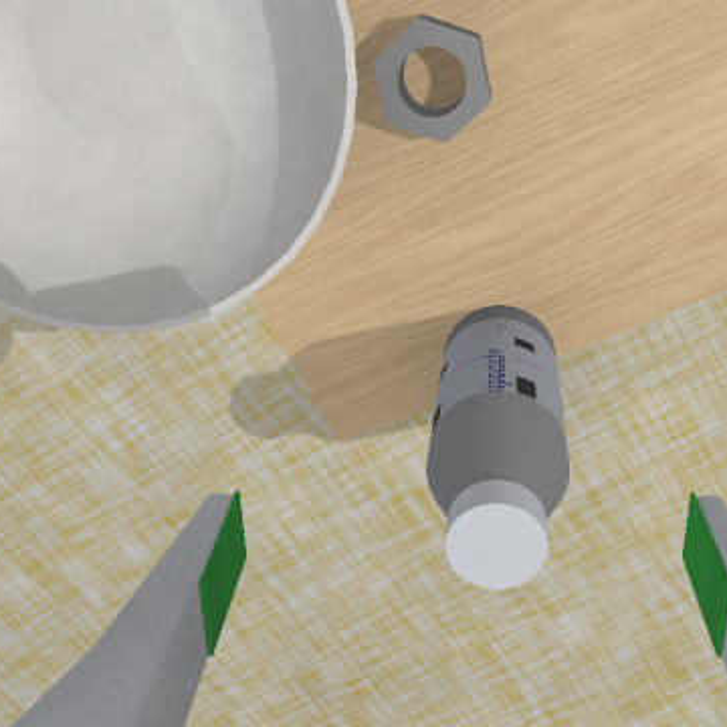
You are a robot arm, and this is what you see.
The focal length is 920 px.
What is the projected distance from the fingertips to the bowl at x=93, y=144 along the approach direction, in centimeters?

23.9 cm.

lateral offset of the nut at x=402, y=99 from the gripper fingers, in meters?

0.021 m left.

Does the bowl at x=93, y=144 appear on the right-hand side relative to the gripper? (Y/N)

N.

